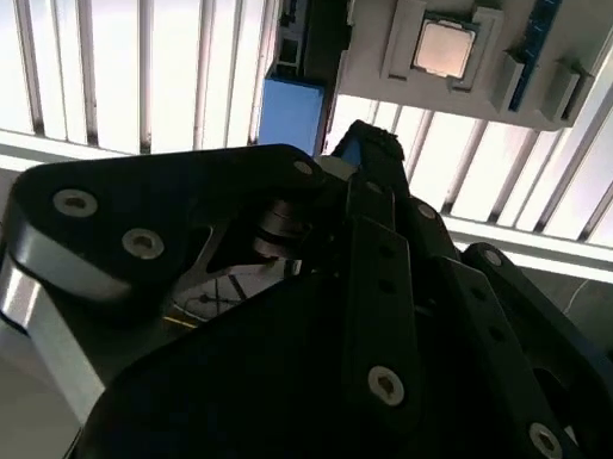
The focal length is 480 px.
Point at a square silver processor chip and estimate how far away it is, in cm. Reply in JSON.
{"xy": [445, 48], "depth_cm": 29.5}
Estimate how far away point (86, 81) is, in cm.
33.6
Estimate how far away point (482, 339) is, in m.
0.081
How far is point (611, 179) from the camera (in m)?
0.363
